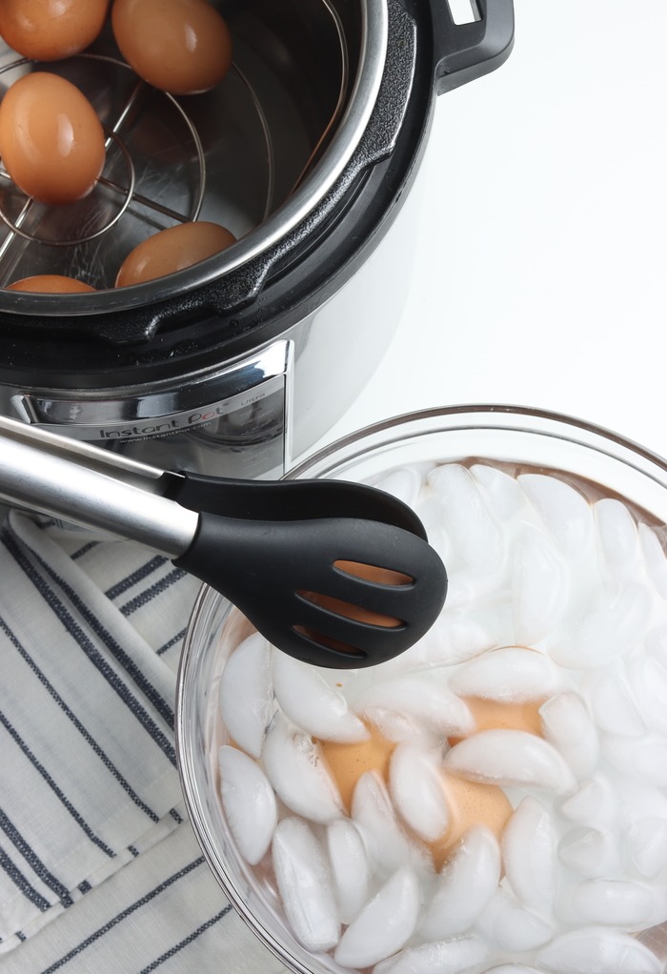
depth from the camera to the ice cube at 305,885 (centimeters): 64
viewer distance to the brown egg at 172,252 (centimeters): 66
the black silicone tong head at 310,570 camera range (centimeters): 54
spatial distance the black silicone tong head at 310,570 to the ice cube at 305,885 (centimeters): 17
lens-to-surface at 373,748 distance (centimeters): 64
